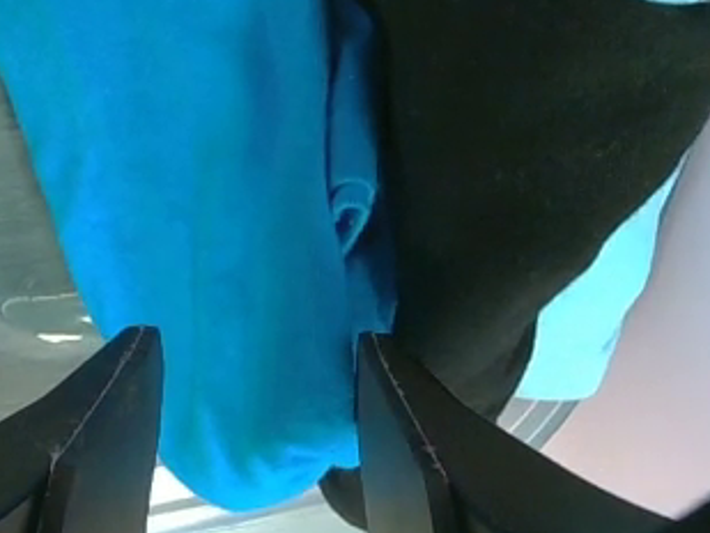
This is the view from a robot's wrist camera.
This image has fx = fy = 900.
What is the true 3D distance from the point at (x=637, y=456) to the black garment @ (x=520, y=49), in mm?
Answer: 245 mm
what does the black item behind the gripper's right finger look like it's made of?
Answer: It looks like soft fabric.
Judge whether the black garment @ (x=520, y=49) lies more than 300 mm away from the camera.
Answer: no
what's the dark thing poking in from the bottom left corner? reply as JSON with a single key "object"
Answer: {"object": "gripper finger"}
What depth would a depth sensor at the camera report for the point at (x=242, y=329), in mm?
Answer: 165 mm
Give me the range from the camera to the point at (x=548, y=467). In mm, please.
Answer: 88 mm
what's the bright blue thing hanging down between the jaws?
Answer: It's a piece of blue cloth, probably a garment.
